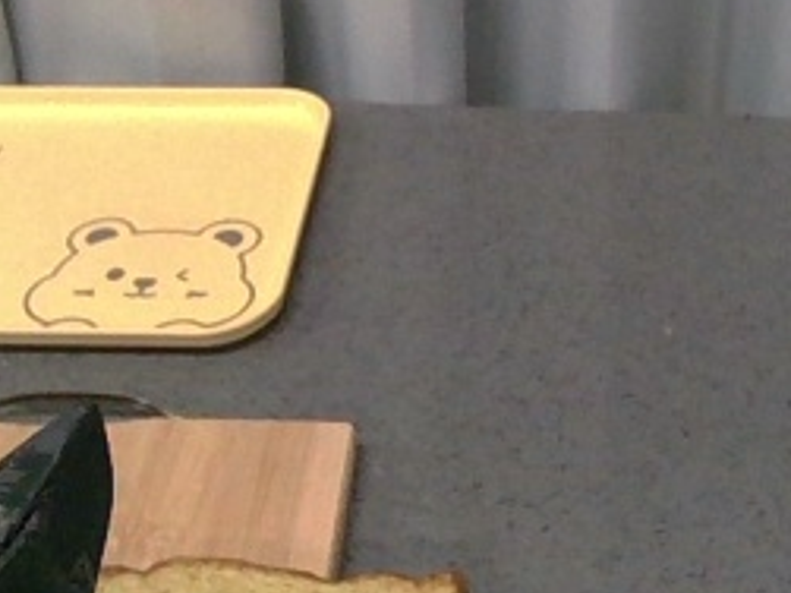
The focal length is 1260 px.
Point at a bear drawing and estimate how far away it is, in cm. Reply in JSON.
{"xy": [127, 279], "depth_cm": 59.1}
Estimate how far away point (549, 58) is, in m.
0.745
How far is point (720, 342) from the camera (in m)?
0.555
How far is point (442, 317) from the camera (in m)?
0.572
